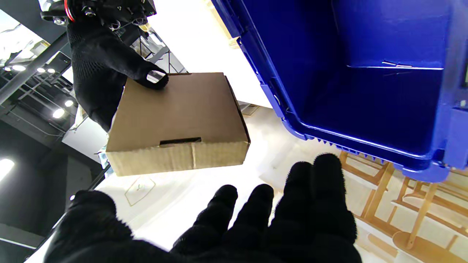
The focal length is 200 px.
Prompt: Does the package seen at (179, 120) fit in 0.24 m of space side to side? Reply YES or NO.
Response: YES

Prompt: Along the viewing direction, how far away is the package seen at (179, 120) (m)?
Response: 0.163 m

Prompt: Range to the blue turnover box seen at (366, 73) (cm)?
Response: 30.8 cm

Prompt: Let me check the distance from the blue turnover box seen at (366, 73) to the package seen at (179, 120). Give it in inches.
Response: 12.0 in

